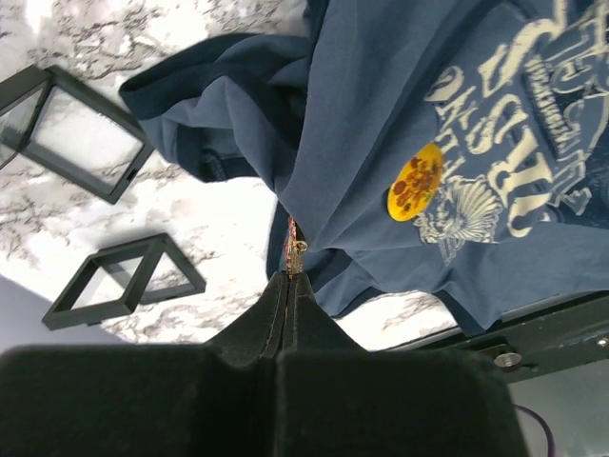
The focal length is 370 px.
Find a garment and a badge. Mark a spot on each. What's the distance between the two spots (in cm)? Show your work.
Garment: pixel (498, 81), depth ≈ 18.0 cm
Badge: pixel (415, 186), depth ≈ 20.1 cm
Gap in the image plane ≈ 6.0 cm
Depth gap = 20.1 - 18.0 = 2.1 cm
Straight-line distance = √(gap in the image plane² + depth gap²) = √(6.0² + 2.1²) = 6.4 cm
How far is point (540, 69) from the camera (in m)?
0.18
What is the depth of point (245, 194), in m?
0.28
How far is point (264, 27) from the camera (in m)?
0.20
